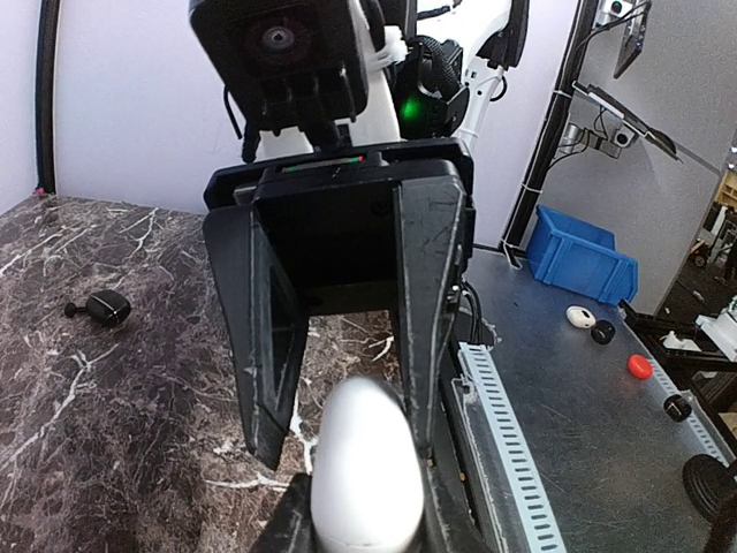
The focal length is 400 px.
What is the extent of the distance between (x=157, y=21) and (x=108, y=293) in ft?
1.67

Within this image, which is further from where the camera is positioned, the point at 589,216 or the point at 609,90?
the point at 589,216

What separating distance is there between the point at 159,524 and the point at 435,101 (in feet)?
1.14

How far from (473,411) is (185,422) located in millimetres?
289

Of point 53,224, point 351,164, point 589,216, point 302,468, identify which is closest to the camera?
point 351,164

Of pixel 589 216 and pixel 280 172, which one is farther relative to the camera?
pixel 589 216

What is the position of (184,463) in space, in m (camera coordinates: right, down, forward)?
(-0.141, 0.150, 0.276)

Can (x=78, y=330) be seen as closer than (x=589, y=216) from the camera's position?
Yes

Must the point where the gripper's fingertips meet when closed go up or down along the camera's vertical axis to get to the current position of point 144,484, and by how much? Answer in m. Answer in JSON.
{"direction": "down", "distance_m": 0.107}

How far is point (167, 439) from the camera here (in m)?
0.29

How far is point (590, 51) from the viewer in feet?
2.31

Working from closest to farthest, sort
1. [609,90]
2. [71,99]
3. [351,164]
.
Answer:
1. [351,164]
2. [71,99]
3. [609,90]

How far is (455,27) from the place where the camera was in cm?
26.8

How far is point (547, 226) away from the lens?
0.69m

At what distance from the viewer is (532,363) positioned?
49.2cm

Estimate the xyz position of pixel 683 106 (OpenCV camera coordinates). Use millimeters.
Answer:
(940, -497, 798)

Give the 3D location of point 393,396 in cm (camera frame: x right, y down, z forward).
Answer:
(0.9, 3.1, 10.0)

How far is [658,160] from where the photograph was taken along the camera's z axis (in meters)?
0.89

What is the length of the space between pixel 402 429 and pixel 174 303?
424 mm

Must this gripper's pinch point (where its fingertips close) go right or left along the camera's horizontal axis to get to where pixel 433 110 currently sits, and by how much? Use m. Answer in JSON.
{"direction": "right", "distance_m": 0.044}

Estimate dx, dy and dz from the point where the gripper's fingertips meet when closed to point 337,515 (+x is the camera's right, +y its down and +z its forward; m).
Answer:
(-0.007, -0.008, -0.025)

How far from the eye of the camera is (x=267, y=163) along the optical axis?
14.8 centimetres

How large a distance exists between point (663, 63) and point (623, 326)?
75.2 cm

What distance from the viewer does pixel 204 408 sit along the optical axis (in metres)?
0.33

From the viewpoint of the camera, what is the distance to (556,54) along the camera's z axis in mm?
600

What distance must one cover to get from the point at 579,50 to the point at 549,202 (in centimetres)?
43.4

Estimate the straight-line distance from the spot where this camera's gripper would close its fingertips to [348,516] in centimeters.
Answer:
2.8
